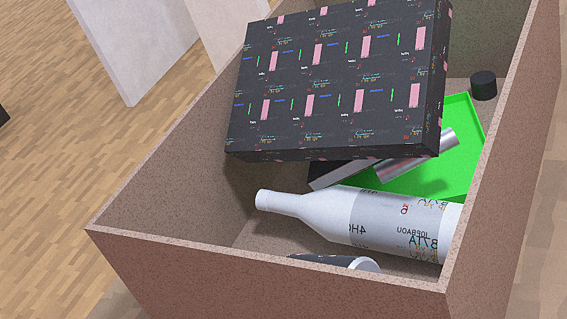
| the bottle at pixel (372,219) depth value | 73 cm. |
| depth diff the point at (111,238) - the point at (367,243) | -10 cm. |
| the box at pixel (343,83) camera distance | 73 cm. |
